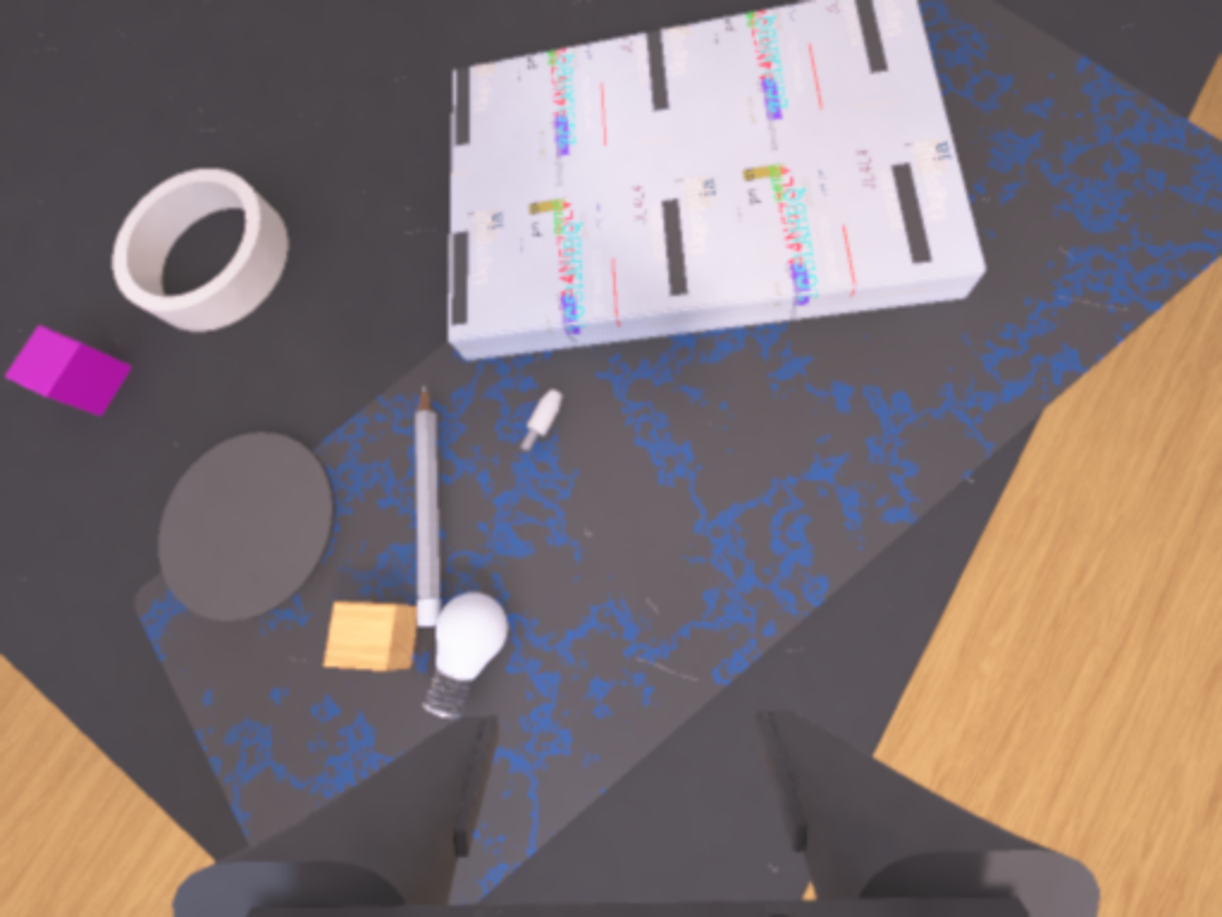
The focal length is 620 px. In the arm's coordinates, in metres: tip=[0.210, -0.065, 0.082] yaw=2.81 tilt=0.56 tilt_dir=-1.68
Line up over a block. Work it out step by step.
Block: at (371, 636)
Where the gripper would land: (673, 676)
Error right in the image ≈ -0.129 m
Error up in the image ≈ 0.019 m
Image right, in the arm's axes = (cos(yaw), sin(yaw)) = (cos(2.81), sin(2.81)) = (-0.946, 0.326)
Image up, in the arm's axes = (-sin(yaw), cos(yaw)) = (-0.326, -0.946)
Move = error right × image right + error up × image up = -0.129 × (-0.946, 0.326) + 0.019 × (-0.326, -0.946) = (0.116, -0.060) m
Target = tip + move = (0.210, -0.065) + (0.116, -0.060) = (0.326, -0.125) m
Length of the move = √(0.116² + (-0.060)²) = 0.131 m
Lined up before moving (within 0.02 m)? 0.131 ≥ 0.02, so no
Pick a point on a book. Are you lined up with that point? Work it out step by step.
Book: at (705, 180)
Where the gripper would land: (673, 676)
Error right in the image ≈ 0.028 m
Error up in the image ≈ 0.233 m
Image right, in the arm's axes = (cos(yaw), sin(yaw)) = (cos(2.81), sin(2.81)) = (-0.946, 0.326)
Image up, in the arm's axes = (-sin(yaw), cos(yaw)) = (-0.326, -0.946)
Move = error right × image right + error up × image up = 0.028 × (-0.946, 0.326) + 0.233 × (-0.326, -0.946) = (-0.102, -0.211) m
Target = tip + move = (0.210, -0.065) + (-0.102, -0.211) = (0.108, -0.276) m
Length of the move = √((-0.102)² + (-0.211)²) = 0.234 m
Lined up (within 0.02 m)? 0.234 ≥ 0.02, so no
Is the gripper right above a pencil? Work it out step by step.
Pencil: at (428, 514)
Where the gripper would land: (673, 676)
Error right in the image ≈ -0.113 m
Error up in the image ≈ 0.074 m
Image right, in the arm's axes = (cos(yaw), sin(yaw)) = (cos(2.81), sin(2.81)) = (-0.946, 0.326)
Image up, in the arm's axes = (-sin(yaw), cos(yaw)) = (-0.326, -0.946)
Move = error right × image right + error up × image up = -0.113 × (-0.946, 0.326) + 0.074 × (-0.326, -0.946) = (0.083, -0.107) m
Target = tip + move = (0.210, -0.065) + (0.083, -0.107) = (0.293, -0.172) m
Length of the move = √(0.083² + (-0.107)²) = 0.135 m
Lined up (within 0.02 m)? 0.135 ≥ 0.02, so no
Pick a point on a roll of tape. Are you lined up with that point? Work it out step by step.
Roll of tape: at (170, 223)
Where the gripper would land: (673, 676)
Error right in the image ≈ -0.294 m
Error up in the image ≈ 0.263 m
Image right, in the arm's axes = (cos(yaw), sin(yaw)) = (cos(2.81), sin(2.81)) = (-0.946, 0.326)
Image up, in the arm's axes = (-sin(yaw), cos(yaw)) = (-0.326, -0.946)
Move = error right × image right + error up × image up = -0.294 × (-0.946, 0.326) + 0.263 × (-0.326, -0.946) = (0.192, -0.345) m
Target = tip + move = (0.210, -0.065) + (0.192, -0.345) = (0.402, -0.410) m
Length of the move = √(0.192² + (-0.345)²) = 0.395 m
Lined up (within 0.02 m)? 0.395 ≥ 0.02, so no
